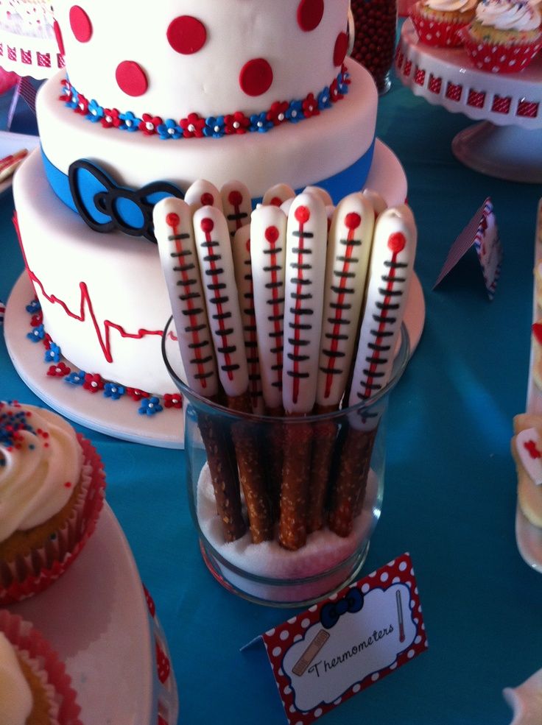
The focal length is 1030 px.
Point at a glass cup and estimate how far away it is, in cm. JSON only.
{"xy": [272, 503], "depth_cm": 52.7}
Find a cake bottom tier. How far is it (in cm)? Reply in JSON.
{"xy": [113, 281], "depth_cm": 62.7}
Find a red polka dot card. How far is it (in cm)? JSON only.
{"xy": [346, 642], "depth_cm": 50.0}
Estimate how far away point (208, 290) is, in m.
0.464
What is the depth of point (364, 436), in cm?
49.3
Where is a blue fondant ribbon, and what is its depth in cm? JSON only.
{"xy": [138, 204], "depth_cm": 60.5}
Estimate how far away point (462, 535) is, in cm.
60.2
